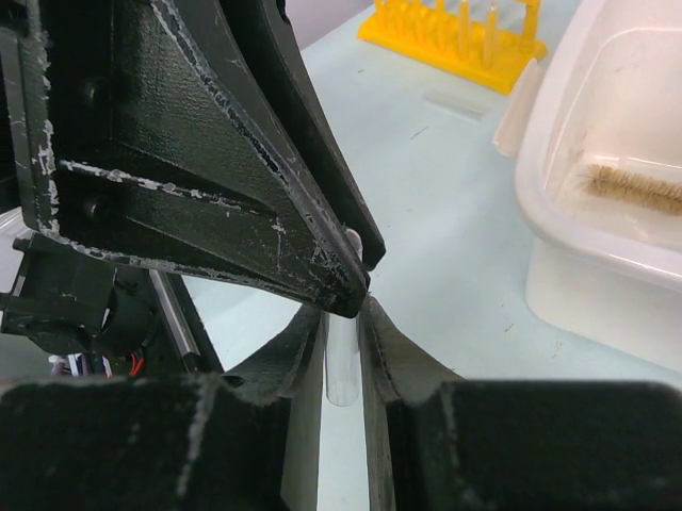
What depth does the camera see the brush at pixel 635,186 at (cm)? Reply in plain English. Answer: The camera is separated from the brush at pixel 635,186 by 36.9 centimeters.
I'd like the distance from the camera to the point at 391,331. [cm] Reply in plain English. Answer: Measured from the camera, the point at 391,331 is 10.7 centimeters away.
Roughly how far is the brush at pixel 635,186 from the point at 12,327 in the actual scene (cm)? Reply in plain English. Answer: The real-world distance between the brush at pixel 635,186 and the point at 12,327 is approximately 52.6 centimeters.
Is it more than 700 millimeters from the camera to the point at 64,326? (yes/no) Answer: No
